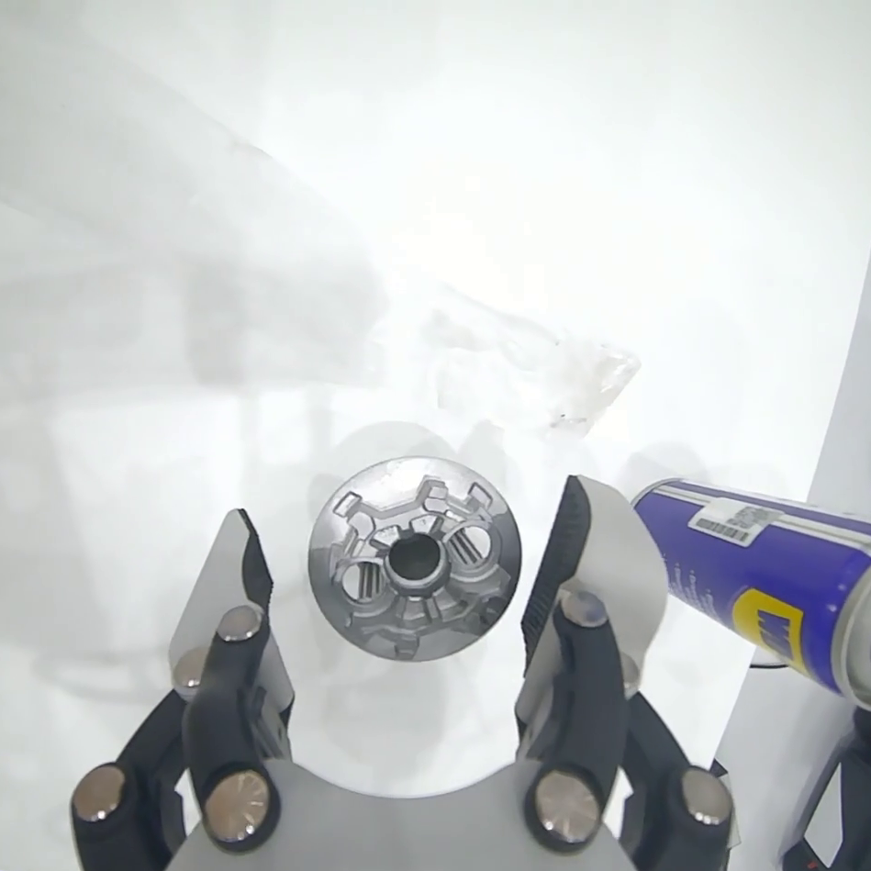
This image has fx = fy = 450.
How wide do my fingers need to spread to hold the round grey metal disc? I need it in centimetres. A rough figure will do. ~5 centimeters.
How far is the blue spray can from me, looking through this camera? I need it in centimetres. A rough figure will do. ~12 centimeters.
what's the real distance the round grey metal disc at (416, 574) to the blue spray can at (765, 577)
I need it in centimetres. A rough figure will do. ~9 centimeters.
